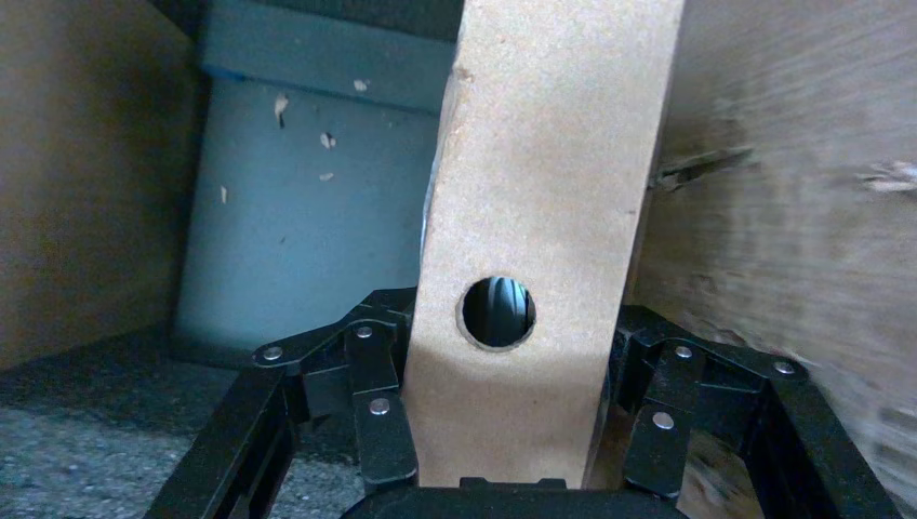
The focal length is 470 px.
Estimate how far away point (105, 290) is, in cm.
27.6
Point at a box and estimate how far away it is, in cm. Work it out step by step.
Position in the image: (540, 196)
Opposite edges: (428, 218), (630, 258)
Size in pixels = √((630 − 428)² + (258 − 218)²) = 206 px
True size ≈ 5.0 cm
Distance = focal length × true size ÷ size in pixels = 470 × 5.0 ÷ 206 = 11.4 cm
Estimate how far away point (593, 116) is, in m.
0.11
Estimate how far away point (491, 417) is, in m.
0.12
